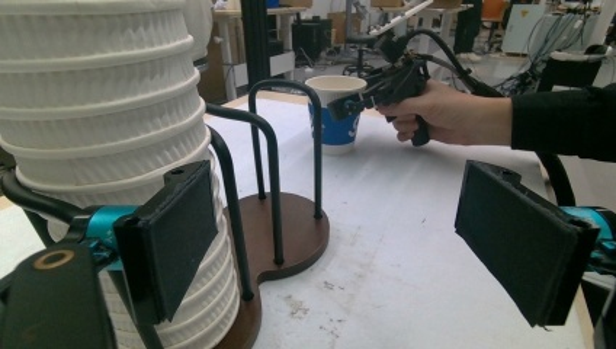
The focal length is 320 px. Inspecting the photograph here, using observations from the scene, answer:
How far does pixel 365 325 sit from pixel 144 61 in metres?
0.199

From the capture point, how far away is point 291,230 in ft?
0.918

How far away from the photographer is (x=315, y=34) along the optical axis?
136.50 inches

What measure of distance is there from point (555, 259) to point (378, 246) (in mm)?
220

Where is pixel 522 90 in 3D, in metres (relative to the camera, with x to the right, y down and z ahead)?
(1.720, -0.671, 2.515)

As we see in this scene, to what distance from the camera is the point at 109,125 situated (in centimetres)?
10.9

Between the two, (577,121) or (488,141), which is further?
(488,141)

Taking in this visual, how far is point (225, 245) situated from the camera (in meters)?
0.183

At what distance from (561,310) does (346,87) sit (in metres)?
0.376

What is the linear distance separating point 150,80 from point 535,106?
38.1cm

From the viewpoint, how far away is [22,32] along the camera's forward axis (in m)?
0.090

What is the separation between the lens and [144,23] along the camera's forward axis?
0.349ft

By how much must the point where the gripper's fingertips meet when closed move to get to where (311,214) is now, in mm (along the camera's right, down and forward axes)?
(-6, 30, 185)

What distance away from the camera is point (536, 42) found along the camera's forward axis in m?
2.489

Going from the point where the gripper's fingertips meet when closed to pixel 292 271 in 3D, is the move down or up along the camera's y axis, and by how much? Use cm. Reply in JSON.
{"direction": "down", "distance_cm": 6.8}

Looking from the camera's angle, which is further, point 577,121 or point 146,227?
point 577,121

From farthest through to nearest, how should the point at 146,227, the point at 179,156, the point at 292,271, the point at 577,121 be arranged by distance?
1. the point at 577,121
2. the point at 292,271
3. the point at 179,156
4. the point at 146,227

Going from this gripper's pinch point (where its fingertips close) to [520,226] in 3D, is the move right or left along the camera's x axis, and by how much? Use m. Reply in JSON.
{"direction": "right", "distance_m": 0.040}

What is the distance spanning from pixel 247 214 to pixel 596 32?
334.9 cm

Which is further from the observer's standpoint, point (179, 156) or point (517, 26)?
point (517, 26)

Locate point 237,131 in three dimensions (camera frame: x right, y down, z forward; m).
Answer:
(-0.114, -0.069, 0.508)

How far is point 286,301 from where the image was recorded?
22.8 cm

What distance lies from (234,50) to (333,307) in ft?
7.408

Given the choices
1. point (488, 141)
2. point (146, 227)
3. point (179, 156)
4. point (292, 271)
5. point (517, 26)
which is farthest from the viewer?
point (517, 26)

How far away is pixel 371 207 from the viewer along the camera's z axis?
32.8 centimetres

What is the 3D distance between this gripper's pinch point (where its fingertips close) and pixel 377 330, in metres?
0.140

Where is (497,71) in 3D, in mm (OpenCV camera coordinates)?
(1996, -1079, 3301)
